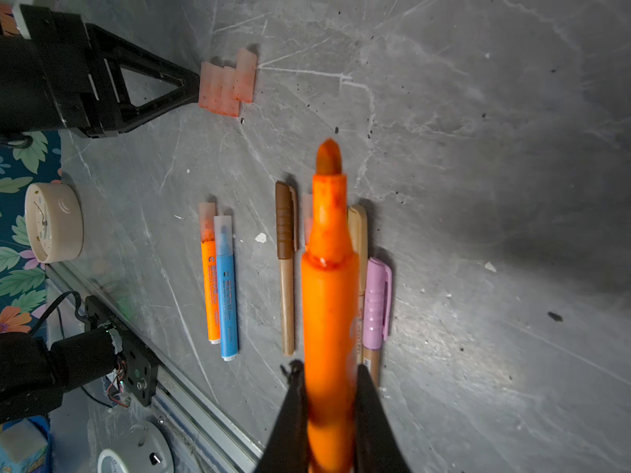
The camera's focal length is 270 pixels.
**What's the camera depth reading for point column 281, row 288?**
About 22.0 cm

**How far away does point column 243, row 67 sit from the point where this was shot?**
About 22.3 cm

**Find the depth of point column 478, row 394.**
About 15.9 cm

**Give me the direct distance from point column 299, row 153 to point column 478, row 394.**
About 19.3 cm

**does point column 628, row 20 exceed 7 cm in distance from the camera**
Yes

